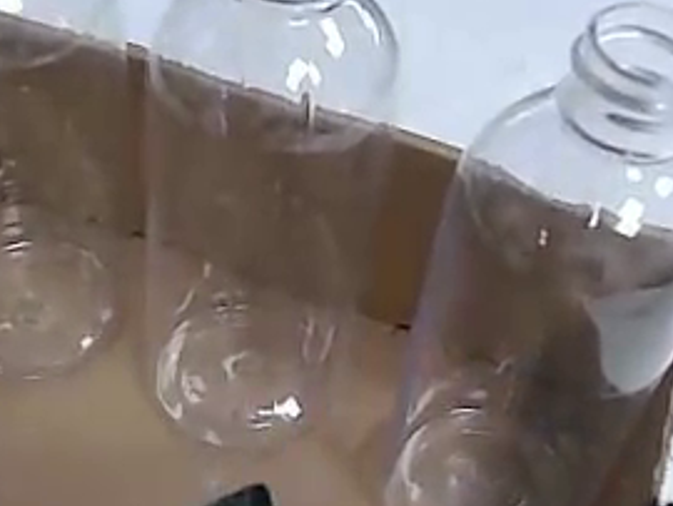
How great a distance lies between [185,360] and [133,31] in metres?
0.14

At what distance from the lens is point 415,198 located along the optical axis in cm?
23.5

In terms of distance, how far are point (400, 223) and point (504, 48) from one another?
0.12m

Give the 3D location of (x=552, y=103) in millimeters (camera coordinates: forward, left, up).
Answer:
(164, -31, 21)

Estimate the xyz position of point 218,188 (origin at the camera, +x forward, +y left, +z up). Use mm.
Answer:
(188, 20, 11)

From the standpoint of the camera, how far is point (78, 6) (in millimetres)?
180

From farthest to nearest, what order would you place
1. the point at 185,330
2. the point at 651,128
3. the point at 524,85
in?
1. the point at 524,85
2. the point at 185,330
3. the point at 651,128

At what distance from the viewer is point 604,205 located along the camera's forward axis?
0.517 ft

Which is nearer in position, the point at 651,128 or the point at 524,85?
the point at 651,128

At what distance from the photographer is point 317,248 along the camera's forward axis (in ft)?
0.66

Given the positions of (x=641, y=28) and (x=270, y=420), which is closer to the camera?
(x=641, y=28)

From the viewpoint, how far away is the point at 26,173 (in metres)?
0.21

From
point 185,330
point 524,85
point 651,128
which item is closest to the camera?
point 651,128

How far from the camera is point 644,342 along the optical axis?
17.4cm

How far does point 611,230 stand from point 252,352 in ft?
0.29

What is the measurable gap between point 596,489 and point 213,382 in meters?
0.08

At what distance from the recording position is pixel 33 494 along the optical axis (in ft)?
0.75

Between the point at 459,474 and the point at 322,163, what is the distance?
0.07 meters

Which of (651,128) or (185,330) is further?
(185,330)

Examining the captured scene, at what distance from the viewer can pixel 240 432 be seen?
0.768ft

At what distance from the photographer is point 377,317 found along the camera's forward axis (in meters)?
0.26

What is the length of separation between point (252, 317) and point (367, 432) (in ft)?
0.15

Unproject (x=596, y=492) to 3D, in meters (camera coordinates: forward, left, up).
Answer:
(0.208, -0.049, -0.045)
